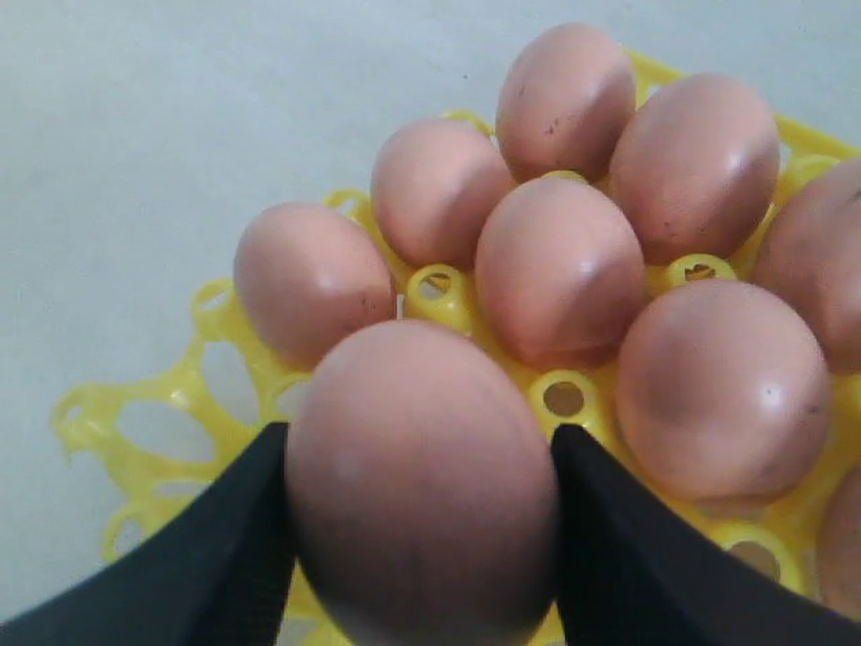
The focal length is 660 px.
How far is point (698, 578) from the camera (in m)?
0.074
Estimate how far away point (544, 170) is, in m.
0.199
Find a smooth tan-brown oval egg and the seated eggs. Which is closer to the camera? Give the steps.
Smooth tan-brown oval egg: at (420, 512), depth ≈ 9.0 cm
Seated eggs: at (558, 263), depth ≈ 15.1 cm
Depths: 9.0 < 15.1
Closer: smooth tan-brown oval egg
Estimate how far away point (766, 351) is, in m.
0.126
